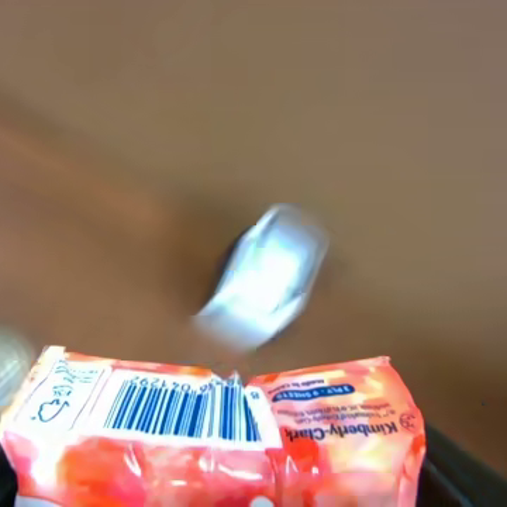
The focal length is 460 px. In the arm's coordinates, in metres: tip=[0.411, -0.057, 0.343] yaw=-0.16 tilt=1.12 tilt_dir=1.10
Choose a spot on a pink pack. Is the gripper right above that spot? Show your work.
Pink pack: at (211, 437)
Going straight down, the gripper lands at: (207, 416)
Offset right in the image ≈ -0.013 m
Offset up in the image ≈ -0.009 m
Image right, in the arm's axes = (cos(yaw), sin(yaw)) = (cos(-0.16), sin(-0.16)) = (0.987, -0.159)
Image up, in the arm's axes = (-sin(yaw), cos(yaw)) = (0.159, 0.987)
Move = offset right · image right + offset up · image up = -0.013 · (0.987, -0.159) + (-0.009) · (0.159, 0.987) = (-0.014, -0.007) m
New position = tip + move = (0.411, -0.057) + (-0.014, -0.007) = (0.397, -0.064) m
Distance to move = √((-0.014)² + (-0.007)²) = 0.016 m
Lined up (within 0.02 m)? 0.016 < 0.02, so yes
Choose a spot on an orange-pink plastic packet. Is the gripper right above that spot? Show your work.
Orange-pink plastic packet: at (326, 440)
Going straight down, the gripper lands at: (207, 416)
Offset right in the image ≈ 0.004 m
Offset up in the image ≈ -0.010 m
Image right, in the arm's axes = (cos(yaw), sin(yaw)) = (cos(-0.16), sin(-0.16)) = (0.987, -0.159)
Image up, in the arm's axes = (-sin(yaw), cos(yaw)) = (0.159, 0.987)
Move = offset right · image right + offset up · image up = 0.004 · (0.987, -0.159) + (-0.010) · (0.159, 0.987) = (0.002, -0.011) m
New position = tip + move = (0.411, -0.057) + (0.002, -0.011) = (0.413, -0.068) m
Distance to move = √(0.002² + (-0.011)²) = 0.011 m
Lined up (within 0.02 m)? 0.011 < 0.02, so yes
